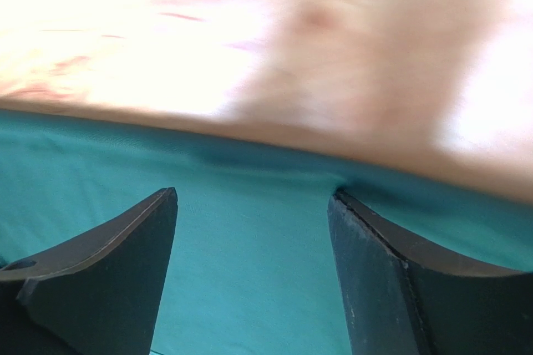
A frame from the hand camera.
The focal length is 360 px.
For alignment with the cloth seen at x=18, y=178, what lateral step should the arm take in centimeters? Answer in a sentence.
Answer:
I'd say 16.0 centimetres to the left.
Need depth of the cloth seen at x=18, y=178 from the camera. Use centimeters. Tell me briefly.
Answer:
Roughly 24.5 centimetres from the viewpoint.
